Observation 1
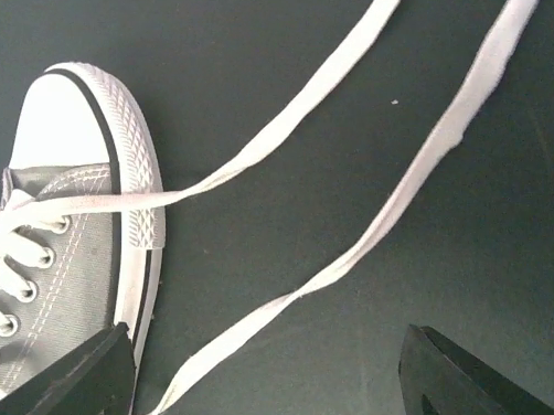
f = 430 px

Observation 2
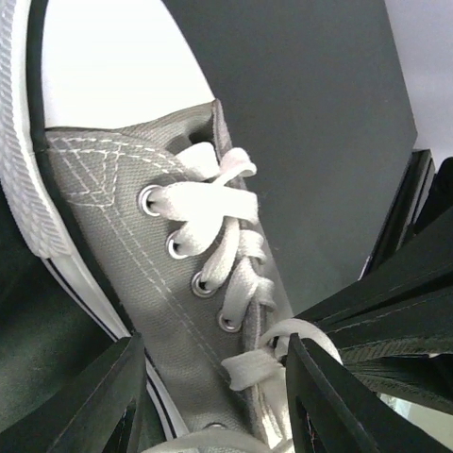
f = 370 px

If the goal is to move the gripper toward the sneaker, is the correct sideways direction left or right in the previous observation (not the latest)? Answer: Left
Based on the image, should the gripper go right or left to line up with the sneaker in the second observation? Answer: Left
